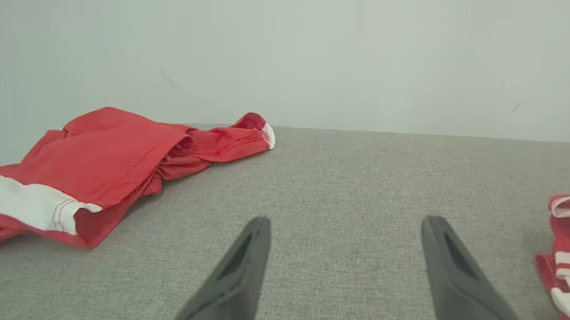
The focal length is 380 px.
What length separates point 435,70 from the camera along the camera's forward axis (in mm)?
594

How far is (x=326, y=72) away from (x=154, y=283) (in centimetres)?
46.4

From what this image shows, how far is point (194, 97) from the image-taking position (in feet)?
2.241

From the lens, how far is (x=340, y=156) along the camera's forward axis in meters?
0.395

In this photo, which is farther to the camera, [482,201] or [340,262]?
[482,201]

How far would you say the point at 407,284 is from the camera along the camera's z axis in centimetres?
22.3

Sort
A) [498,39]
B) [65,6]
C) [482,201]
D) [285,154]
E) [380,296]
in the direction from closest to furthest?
[380,296], [482,201], [285,154], [498,39], [65,6]

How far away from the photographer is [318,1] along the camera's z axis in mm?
593

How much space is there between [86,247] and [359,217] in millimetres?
199

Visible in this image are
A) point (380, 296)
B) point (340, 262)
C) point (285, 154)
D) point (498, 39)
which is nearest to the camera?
point (380, 296)

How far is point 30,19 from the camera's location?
682mm

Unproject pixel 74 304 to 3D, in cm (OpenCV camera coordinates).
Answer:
(-13.1, 9.0, 24.0)

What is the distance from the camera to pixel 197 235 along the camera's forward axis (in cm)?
28.5

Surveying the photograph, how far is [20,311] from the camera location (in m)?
0.241

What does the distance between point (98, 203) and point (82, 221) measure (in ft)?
0.065

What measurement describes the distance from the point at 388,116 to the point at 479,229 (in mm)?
392

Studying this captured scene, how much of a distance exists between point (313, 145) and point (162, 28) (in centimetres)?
36.3

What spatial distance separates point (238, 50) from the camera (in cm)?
64.1

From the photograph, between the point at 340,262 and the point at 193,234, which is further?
the point at 193,234

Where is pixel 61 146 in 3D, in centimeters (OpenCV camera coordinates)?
(-18.6, -1.0, 34.5)

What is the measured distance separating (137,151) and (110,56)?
16.21 inches

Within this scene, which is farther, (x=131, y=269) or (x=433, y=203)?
(x=433, y=203)

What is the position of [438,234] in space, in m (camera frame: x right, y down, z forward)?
(0.039, 0.019, 0.090)
